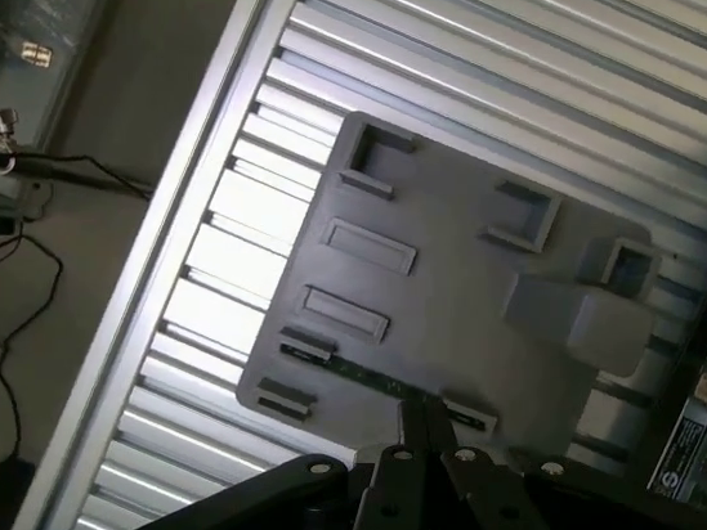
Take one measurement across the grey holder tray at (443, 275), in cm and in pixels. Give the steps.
True size ≈ 21.7 cm
Edges: (291, 254), (596, 376)
Size in pixels = sqrt((596 - 291)^2 + (376 - 254)^2) = 328 px
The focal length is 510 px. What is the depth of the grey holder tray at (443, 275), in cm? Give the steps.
Distance from the camera = focal length * true size / size in pixels = 510 * 21.7 / 328 = 33.7 cm
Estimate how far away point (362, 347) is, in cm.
32.9
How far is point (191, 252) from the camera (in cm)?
33.7
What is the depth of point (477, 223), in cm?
32.9
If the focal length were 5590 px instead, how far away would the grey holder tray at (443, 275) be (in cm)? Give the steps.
Distance from the camera = focal length * true size / size in pixels = 5590 * 21.7 / 328 = 369.8 cm
